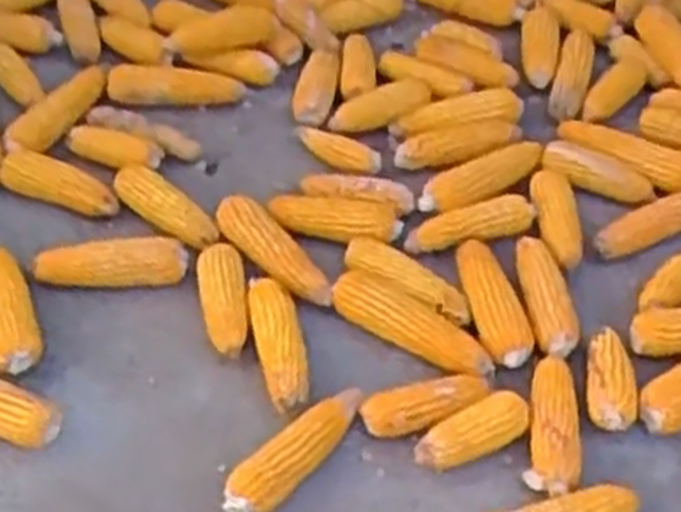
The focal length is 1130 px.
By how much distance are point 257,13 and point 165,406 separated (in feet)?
2.390

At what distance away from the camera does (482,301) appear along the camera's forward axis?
1.434m

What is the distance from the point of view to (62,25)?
6.099ft

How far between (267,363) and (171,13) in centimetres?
68.2

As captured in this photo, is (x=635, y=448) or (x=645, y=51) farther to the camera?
(x=645, y=51)

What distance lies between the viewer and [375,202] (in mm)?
1572

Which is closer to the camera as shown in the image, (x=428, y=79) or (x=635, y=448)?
(x=635, y=448)

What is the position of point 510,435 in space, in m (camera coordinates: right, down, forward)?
(0.203, 0.212, 1.361)

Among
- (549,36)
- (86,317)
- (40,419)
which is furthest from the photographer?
(549,36)

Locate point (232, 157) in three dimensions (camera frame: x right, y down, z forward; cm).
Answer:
(-16.2, -14.8, 168.5)

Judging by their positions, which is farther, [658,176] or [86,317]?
[658,176]

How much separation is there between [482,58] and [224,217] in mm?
601

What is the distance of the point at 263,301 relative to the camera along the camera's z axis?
4.795 feet

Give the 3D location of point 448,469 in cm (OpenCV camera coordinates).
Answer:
(12.7, 24.8, 134.1)

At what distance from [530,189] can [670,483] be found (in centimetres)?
46.7

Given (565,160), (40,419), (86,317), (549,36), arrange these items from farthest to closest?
1. (549,36)
2. (565,160)
3. (86,317)
4. (40,419)

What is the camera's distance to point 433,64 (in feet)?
6.057

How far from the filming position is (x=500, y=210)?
1571mm

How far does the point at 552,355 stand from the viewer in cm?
142.6

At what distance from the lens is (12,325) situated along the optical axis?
1.435 m

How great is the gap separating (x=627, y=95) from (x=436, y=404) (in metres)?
0.693

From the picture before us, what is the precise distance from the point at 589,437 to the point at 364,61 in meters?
0.736

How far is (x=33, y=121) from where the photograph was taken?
168.8 cm
